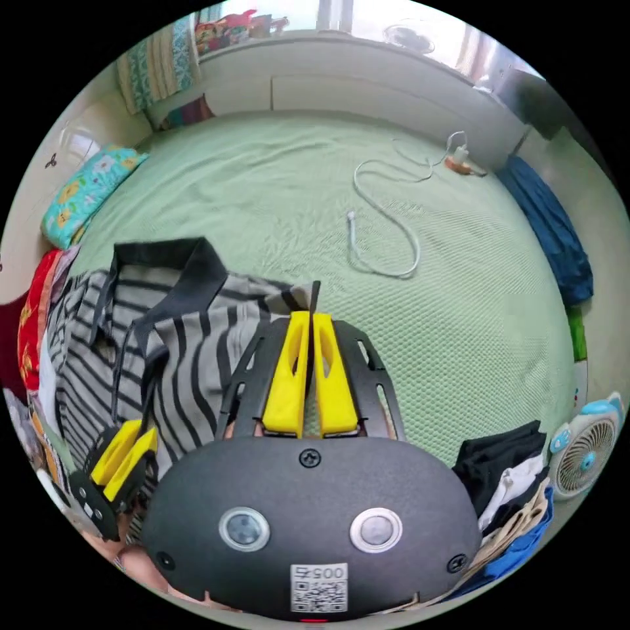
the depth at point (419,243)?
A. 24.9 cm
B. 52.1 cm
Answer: A
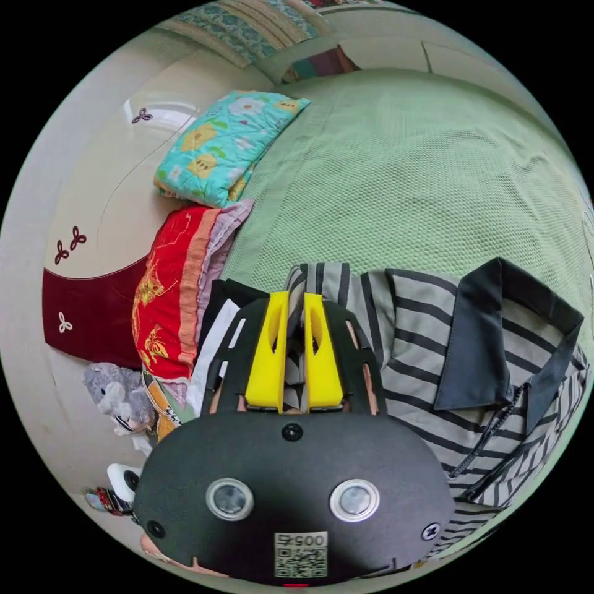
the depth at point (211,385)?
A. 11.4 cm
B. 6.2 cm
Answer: B
